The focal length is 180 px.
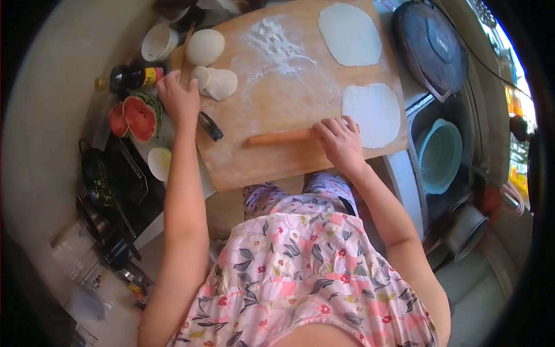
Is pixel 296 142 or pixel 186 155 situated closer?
pixel 186 155

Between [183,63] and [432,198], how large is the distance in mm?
1099

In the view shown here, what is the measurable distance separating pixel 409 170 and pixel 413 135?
18.7 cm

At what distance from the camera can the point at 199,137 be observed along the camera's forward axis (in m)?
0.465

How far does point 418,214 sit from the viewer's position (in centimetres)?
48.8

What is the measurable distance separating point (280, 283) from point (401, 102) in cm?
47.7

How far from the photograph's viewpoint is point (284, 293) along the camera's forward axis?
18.5 cm

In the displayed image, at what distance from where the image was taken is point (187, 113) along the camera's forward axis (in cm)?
29.2

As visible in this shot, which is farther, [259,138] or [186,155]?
[259,138]

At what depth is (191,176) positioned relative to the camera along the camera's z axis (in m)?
0.299

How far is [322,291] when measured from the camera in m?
0.174

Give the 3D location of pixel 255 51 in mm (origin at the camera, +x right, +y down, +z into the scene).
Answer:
(-36, -282, 345)

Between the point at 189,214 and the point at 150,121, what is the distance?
12.10 inches

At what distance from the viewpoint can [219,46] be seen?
1.077 feet

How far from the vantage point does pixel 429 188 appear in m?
0.565

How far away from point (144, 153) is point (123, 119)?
0.523 ft

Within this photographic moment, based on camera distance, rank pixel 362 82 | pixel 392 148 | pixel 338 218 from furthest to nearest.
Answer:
pixel 392 148
pixel 362 82
pixel 338 218

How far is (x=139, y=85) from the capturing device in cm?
34.0

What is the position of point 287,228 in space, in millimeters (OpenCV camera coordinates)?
(27, 90, 271)

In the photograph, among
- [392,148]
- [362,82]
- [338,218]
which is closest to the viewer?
[338,218]

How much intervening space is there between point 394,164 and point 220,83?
1.749 feet

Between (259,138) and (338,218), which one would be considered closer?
(338,218)

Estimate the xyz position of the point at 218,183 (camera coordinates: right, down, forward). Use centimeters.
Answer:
(-14.9, 3.3, 49.5)
